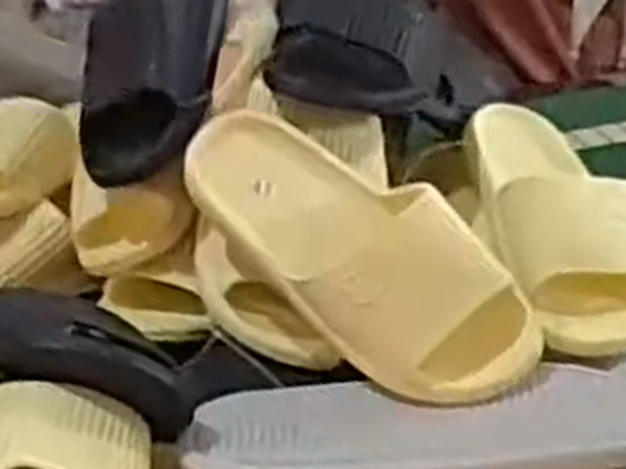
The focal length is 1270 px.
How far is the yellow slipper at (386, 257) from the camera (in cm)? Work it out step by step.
Edge pixels: (214, 117), (519, 386)
Actual size parallel to the image plane ≈ 25.3 cm
Size in the image = √((519 - 214)² + (386 - 117)²) = 407 px
Distance = focal length × actual size / size in the image = 1270 × 25.3 / 407 = 78.9 cm
